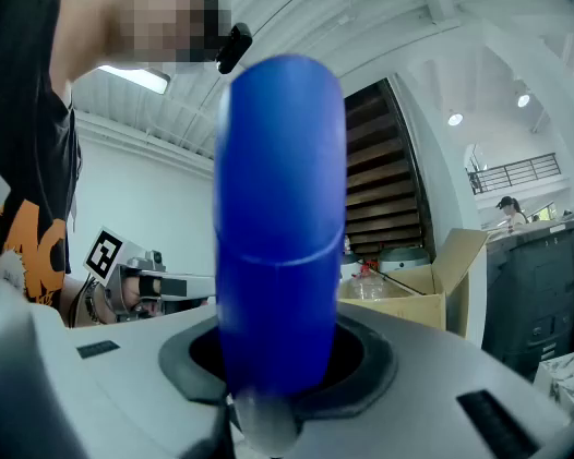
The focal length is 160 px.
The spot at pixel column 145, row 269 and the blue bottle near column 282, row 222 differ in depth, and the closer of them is the blue bottle near column 282, row 222.
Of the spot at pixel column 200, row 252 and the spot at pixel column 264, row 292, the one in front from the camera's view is the spot at pixel column 264, row 292.
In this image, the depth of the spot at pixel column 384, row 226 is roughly 227.3 cm.
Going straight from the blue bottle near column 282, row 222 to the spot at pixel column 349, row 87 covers 165.8 cm.
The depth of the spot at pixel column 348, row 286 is 105.4 cm.
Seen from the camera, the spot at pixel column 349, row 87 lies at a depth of 106.3 cm.
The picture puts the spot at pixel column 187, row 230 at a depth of 226.0 cm.
